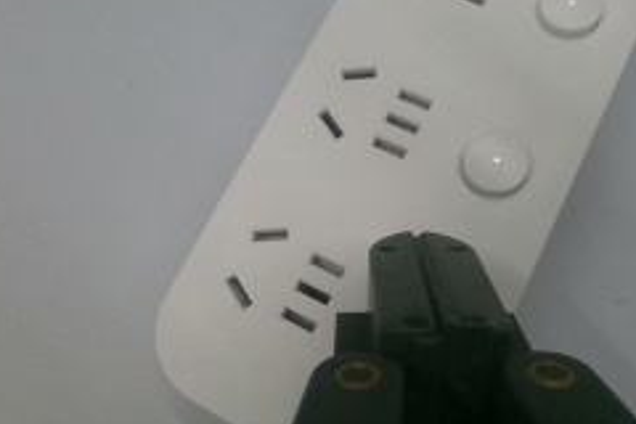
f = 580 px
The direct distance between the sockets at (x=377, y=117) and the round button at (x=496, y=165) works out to 2.8 cm.
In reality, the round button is 1.4 cm wide.
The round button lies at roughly 12.3 cm from the camera.
